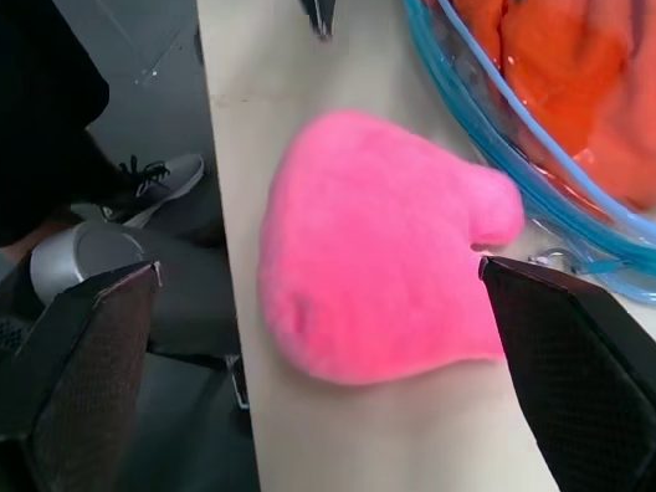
Tell me which of the spot at <267, 75> and the spot at <297, 403> sits nearer to the lens.
The spot at <297, 403> is closer to the camera.

Tell me which of the spot at <270, 123> and the spot at <614, 283> sits nearer to the lens.
The spot at <614, 283> is closer to the camera.

Tell me which of the spot at <478, 486> and the spot at <226, 24> sits nearer to the lens.
The spot at <478, 486> is closer to the camera.

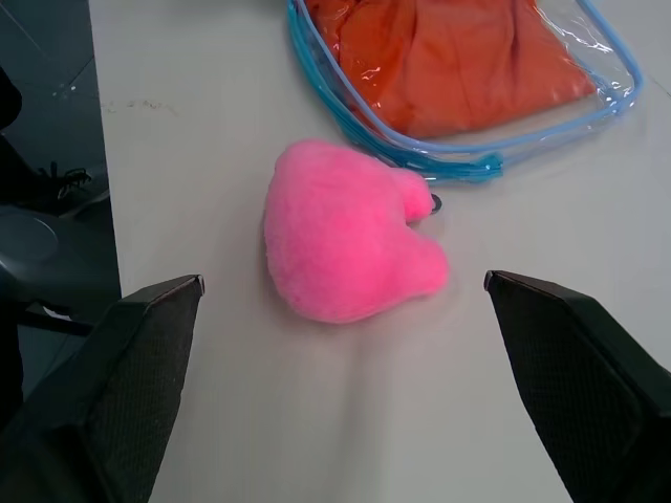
Tell me which of the spot at <290, 189> and the spot at <71, 283> sits nearer to the lens.
The spot at <290, 189> is closer to the camera.

Tell me which of the spot at <587, 332> and the spot at <289, 257> sits nearer to the lens.
The spot at <587, 332> is closer to the camera.

Tell me which of the spot at <171, 116> and the spot at <138, 447> sits nearer to the lens.
The spot at <138, 447> is closer to the camera.

